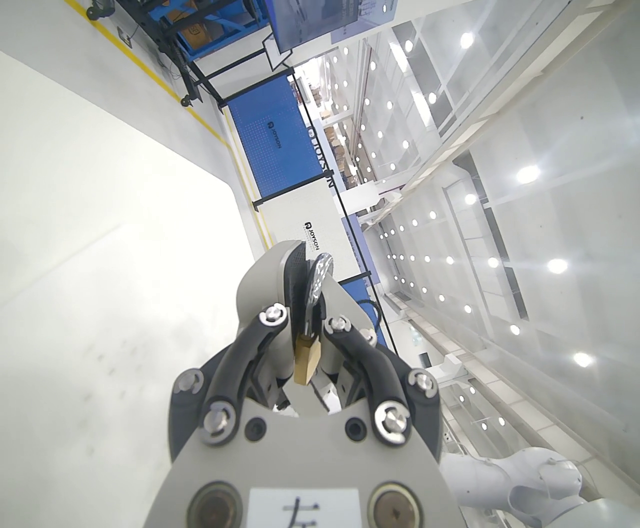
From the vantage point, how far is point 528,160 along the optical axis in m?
4.80

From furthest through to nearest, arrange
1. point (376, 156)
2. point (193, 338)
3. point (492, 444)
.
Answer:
point (376, 156) > point (492, 444) > point (193, 338)

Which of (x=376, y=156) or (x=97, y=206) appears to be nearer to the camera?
(x=97, y=206)

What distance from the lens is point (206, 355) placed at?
358 mm

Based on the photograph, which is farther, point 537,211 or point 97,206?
point 537,211

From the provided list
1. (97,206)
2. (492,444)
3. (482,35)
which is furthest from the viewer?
(492,444)

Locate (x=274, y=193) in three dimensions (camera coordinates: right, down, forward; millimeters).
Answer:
(-458, -883, 3011)

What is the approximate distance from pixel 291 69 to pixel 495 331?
8.69 metres

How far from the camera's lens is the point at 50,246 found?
193mm

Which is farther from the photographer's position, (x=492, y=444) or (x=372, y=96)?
(x=372, y=96)

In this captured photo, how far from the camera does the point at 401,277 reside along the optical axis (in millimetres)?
11062

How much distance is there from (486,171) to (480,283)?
342.4 cm

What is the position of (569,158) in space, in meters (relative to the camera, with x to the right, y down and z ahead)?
(4.762, -1.937, 4.002)

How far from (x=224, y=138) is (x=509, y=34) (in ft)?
17.59

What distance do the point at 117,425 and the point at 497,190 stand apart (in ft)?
25.20

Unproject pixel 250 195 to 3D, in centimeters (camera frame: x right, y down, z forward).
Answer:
(-76.1, -86.4, 300.4)

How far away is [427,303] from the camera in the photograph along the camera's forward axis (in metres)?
9.16

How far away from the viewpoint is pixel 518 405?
589.1cm

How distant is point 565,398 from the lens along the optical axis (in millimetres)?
5223

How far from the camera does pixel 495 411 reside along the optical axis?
6.44m

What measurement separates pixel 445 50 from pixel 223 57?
5.68m

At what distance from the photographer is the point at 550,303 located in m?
5.35

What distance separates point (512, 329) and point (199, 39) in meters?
9.18
